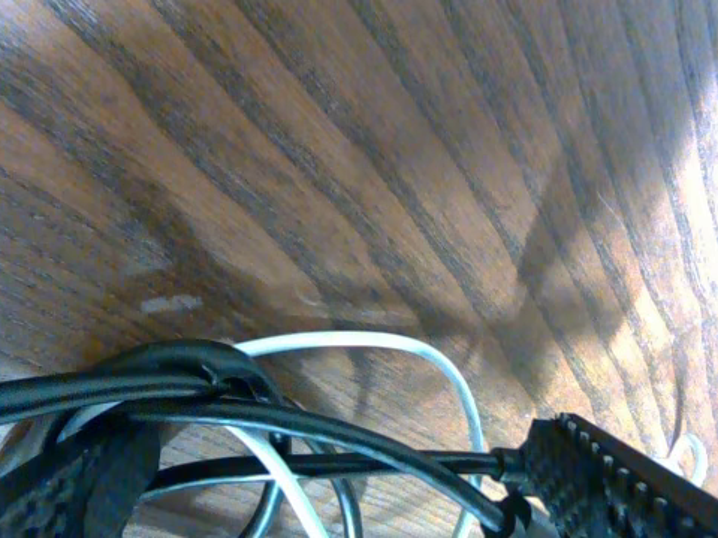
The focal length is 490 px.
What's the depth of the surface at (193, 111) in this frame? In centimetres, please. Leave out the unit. 7.0
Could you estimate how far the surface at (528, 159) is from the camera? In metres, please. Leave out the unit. 0.098
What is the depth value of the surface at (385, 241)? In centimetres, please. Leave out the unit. 9.5
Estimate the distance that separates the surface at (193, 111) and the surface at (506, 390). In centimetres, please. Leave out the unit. 11.1
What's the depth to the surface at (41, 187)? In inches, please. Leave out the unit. 2.6
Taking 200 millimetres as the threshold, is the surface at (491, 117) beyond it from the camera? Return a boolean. False
